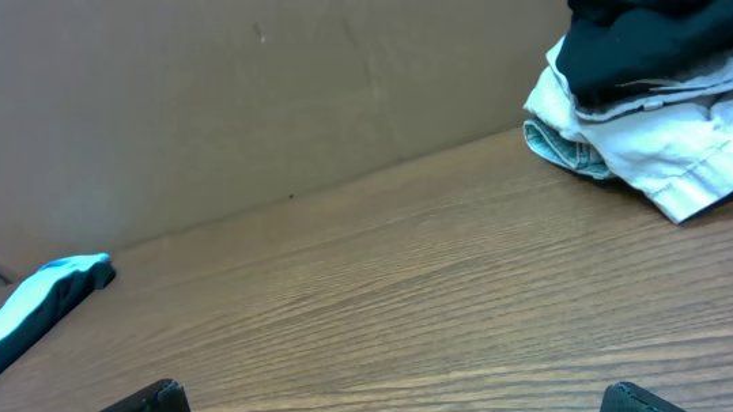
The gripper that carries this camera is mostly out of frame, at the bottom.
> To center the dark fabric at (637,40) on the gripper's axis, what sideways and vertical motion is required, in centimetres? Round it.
17 cm to the right; 7 cm up
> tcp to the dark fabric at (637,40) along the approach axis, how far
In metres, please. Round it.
0.27 m
